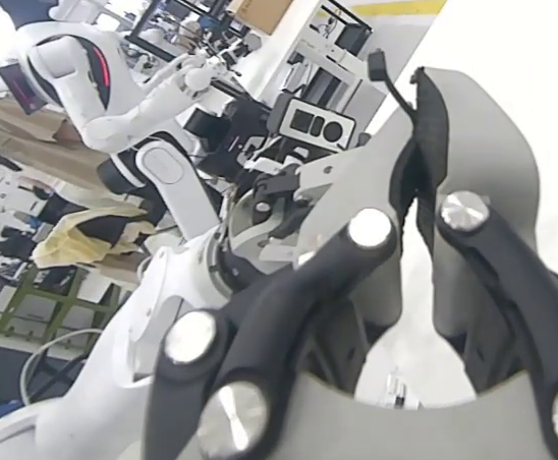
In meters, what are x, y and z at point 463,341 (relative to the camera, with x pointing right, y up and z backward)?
(0.037, -0.023, -0.094)

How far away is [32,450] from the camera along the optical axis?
0.613 metres

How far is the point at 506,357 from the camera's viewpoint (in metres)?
0.074

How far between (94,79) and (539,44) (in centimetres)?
124.8

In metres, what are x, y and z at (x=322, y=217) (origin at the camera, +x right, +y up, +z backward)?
(0.009, 0.003, -0.099)

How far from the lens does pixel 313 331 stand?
8.2 cm

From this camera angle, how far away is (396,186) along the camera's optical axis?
3.95 inches

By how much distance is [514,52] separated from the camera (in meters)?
0.438

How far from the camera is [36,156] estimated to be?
1.867 meters

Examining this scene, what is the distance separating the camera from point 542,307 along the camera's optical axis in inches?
2.62

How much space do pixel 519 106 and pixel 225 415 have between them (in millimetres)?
441

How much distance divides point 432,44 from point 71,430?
1.889ft

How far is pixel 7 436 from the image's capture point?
627mm

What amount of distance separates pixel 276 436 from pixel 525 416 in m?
0.032
